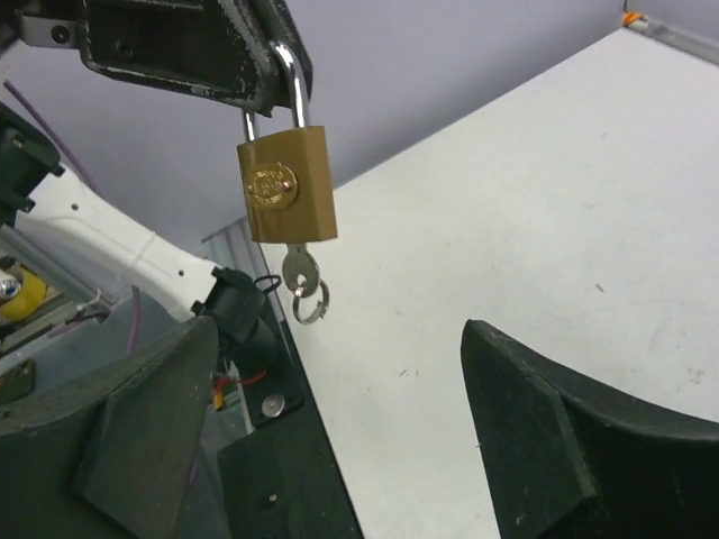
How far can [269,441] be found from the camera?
56.5 centimetres

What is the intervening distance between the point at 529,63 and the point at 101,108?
68.6 centimetres

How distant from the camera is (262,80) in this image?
13.0 centimetres

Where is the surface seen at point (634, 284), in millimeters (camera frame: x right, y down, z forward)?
(297, 16, 532)

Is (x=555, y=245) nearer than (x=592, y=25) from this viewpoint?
Yes

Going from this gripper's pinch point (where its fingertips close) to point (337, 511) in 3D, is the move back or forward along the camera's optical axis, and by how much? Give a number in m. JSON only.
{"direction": "forward", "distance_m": 0.342}

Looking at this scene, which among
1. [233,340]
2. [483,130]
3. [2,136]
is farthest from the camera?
[483,130]

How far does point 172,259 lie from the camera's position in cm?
51.6

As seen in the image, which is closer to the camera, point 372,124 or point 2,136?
point 2,136

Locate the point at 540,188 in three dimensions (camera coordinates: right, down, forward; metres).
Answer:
(0.244, -0.110, 0.661)

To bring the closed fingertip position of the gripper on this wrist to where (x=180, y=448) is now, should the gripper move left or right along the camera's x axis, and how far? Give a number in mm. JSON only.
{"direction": "left", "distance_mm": 37}

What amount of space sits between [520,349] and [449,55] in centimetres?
76.4

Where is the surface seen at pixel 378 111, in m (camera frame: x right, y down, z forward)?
(0.030, -0.259, 0.799)

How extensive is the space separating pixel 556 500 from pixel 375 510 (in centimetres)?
44.5

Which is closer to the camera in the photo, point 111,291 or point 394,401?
point 394,401

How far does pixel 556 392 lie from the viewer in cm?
8.9

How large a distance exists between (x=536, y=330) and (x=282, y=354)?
31.1 cm

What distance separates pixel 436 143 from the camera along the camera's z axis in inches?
31.33

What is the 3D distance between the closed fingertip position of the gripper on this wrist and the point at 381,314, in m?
0.479

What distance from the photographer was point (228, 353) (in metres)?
0.560

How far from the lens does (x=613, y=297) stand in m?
0.532

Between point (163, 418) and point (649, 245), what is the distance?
585mm

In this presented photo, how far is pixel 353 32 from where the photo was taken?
2.297 ft

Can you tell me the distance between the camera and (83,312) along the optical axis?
2.672 ft

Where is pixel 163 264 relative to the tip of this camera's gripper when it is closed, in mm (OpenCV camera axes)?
(-200, -23, 359)

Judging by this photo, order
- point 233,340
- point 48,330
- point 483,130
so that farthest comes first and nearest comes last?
point 48,330 → point 483,130 → point 233,340

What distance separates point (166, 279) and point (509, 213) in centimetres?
43.5
